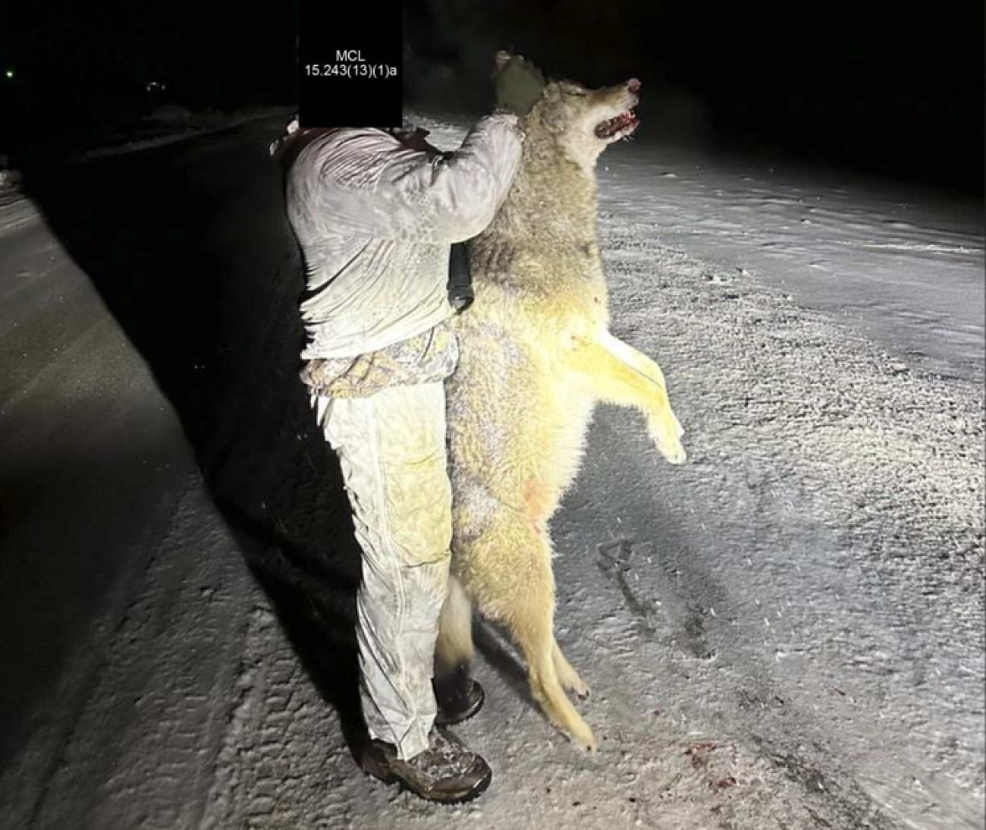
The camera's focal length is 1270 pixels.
Say how far the brown boot at pixel (431, 769) is from the dead wolf at pixel (538, 388).
Somewhere around 0.95 metres.

Give an estimate of the overall length of the brown boot at pixel (431, 769).
My estimate is 0.32 metres.

Let me know the depth of the dead wolf at pixel (538, 388).
Approximately 3.05 metres.

the depth at the white camouflage pants at pixel (397, 547)?
Roughly 2.85 metres.

